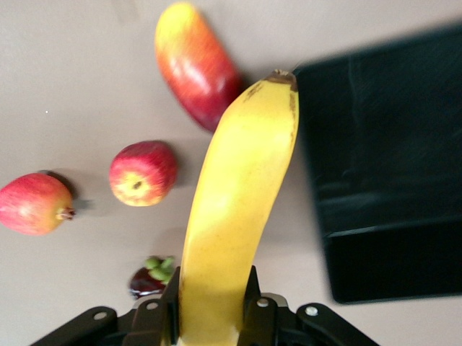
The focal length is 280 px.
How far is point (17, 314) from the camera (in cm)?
55.6
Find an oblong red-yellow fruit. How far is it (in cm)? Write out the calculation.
Location: (198, 70)
Edge pixels: (168, 84), (223, 48)
Size in the image = √((223 − 168)² + (84 − 48)²) = 66 px
True size ≈ 5.9 cm
Distance = focal length × true size / size in the image = 280 × 5.9 / 66 = 25.0 cm
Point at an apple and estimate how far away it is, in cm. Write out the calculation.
Location: (143, 171)
Edge pixels: (109, 173), (177, 173)
Size in the image = 177 − 109 = 68 px
True size ≈ 7.2 cm
Distance = focal length × true size / size in the image = 280 × 7.2 / 68 = 29.6 cm
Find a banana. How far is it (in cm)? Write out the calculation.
Location: (250, 148)
Edge pixels: (194, 196), (267, 217)
Size in the image = √((267 − 194)² + (217 − 196)²) = 76 px
True size ≈ 3.3 cm
Distance = focal length × true size / size in the image = 280 × 3.3 / 76 = 12.2 cm
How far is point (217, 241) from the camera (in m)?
0.12
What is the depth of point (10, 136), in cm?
36.0
